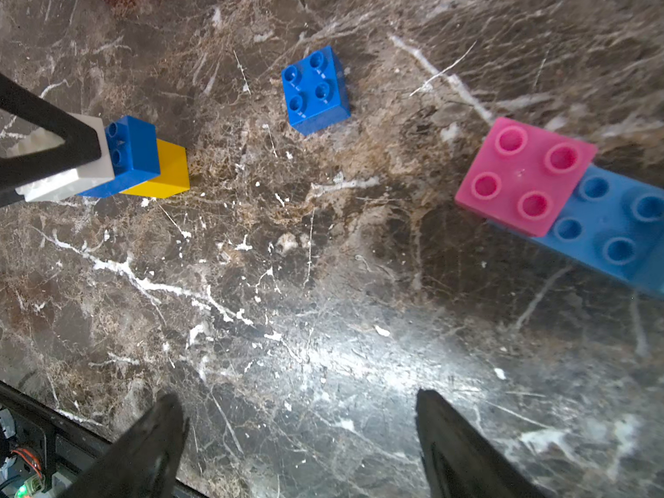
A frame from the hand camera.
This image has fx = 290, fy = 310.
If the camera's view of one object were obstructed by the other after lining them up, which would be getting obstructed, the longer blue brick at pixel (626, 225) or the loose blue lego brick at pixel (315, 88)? the loose blue lego brick
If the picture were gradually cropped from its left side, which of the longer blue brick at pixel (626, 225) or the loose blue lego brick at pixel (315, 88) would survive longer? the longer blue brick
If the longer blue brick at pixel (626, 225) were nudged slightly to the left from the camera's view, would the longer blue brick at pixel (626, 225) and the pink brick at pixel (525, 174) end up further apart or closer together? closer together
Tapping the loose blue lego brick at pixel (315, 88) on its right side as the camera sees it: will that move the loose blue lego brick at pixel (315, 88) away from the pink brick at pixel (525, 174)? yes
